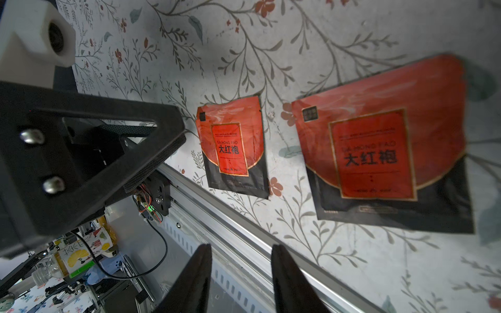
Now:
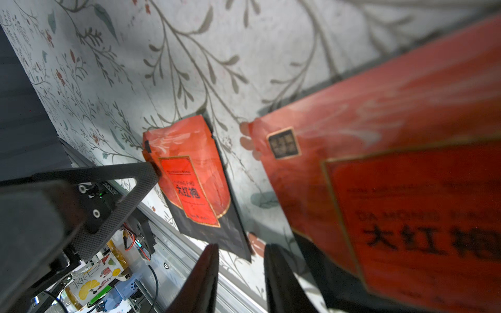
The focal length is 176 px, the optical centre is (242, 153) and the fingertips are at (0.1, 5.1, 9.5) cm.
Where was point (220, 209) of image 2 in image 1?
[252, 161]
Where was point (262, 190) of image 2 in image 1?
[288, 145]
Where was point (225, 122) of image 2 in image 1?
[273, 102]
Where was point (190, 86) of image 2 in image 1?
[254, 78]
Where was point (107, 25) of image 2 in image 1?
[197, 30]
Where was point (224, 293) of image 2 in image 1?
[234, 240]
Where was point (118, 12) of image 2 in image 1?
[211, 25]
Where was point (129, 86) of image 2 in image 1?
[199, 72]
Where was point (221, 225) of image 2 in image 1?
[249, 174]
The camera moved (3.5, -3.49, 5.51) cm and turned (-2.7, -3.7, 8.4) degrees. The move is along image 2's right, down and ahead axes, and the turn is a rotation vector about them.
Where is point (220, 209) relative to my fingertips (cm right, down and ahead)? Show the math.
In image 1: (252, 161)
Lens distortion: small
Without the rotation = (252, 161) rotated by (2.7, 3.7, -8.4) degrees = (264, 150)
Parallax in y = 150 - 209 = -59 px
Pixels from centre = 150 - 153 = -3 px
Depth = (focal length × move down - pixels from centre × move ahead) / parallax = (176 × (-3.49) - (-3) × 5.51) / (-59) = (-614.24 - (-16.53)) / (-59) = -597.71 / (-59) = 10.1 cm
Right of the camera ≈ -1.3 cm
Down from the camera ≈ 3.0 cm
Offset = (right, down, depth) - fingertips = (-1.3, 3.0, 10.1) - (0.1, 5.1, 9.5) = (-1.4, -2.1, 0.6) cm
Would closing now pinch that exact spot? maybe
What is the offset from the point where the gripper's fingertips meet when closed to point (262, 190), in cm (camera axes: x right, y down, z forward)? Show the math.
In image 1: (288, 145)
Lens distortion: small
Without the rotation = (288, 145) rotated by (2.7, 3.7, -8.4) degrees = (298, 129)
Parallax in y = 129 - 190 = -61 px
Pixels from centre = 129 - 153 = -24 px
Depth = (focal length × move down - pixels from centre × move ahead) / parallax = (176 × (-3.49) - (-24) × 5.51) / (-61) = (-614.24 - (-132.24)) / (-61) = -482 / (-61) = 7.9 cm
Right of the camera ≈ 0.9 cm
Down from the camera ≈ 1.5 cm
Offset = (right, down, depth) - fingertips = (0.9, 1.5, 7.9) - (0.1, 5.1, 9.5) = (0.8, -3.6, -1.6) cm
Would closing now pinch that exact spot? no
